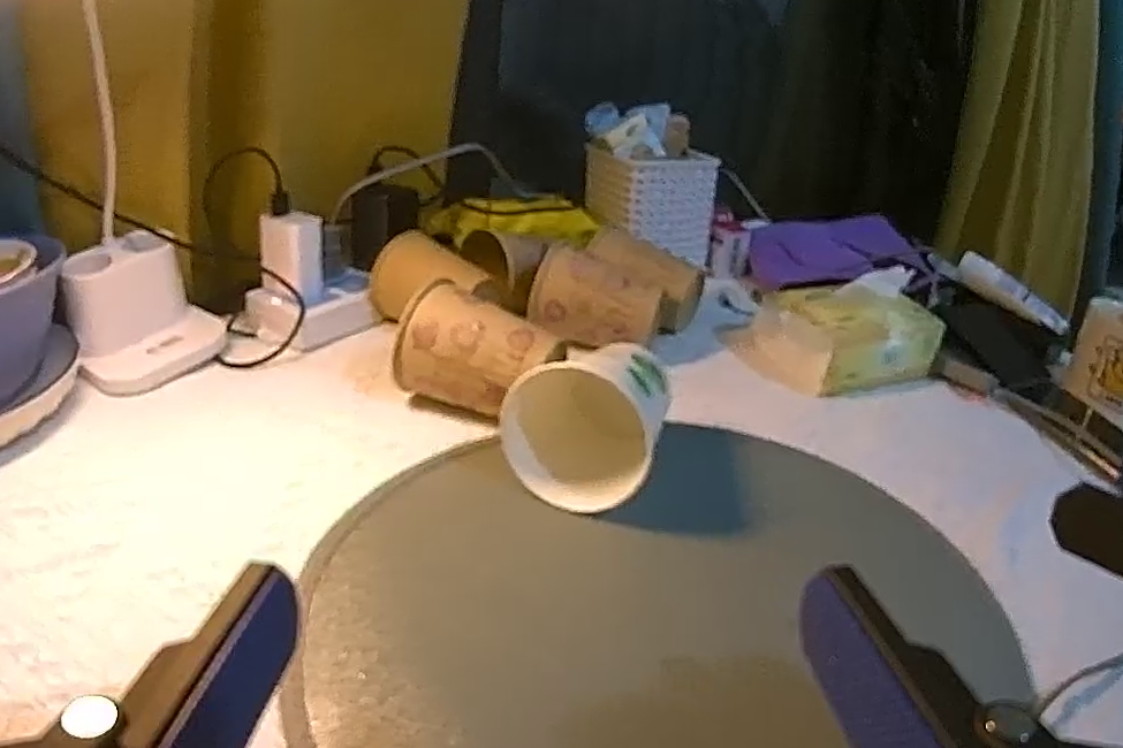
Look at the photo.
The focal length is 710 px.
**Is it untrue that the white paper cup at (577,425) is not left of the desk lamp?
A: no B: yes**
A

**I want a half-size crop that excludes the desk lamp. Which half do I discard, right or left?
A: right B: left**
B

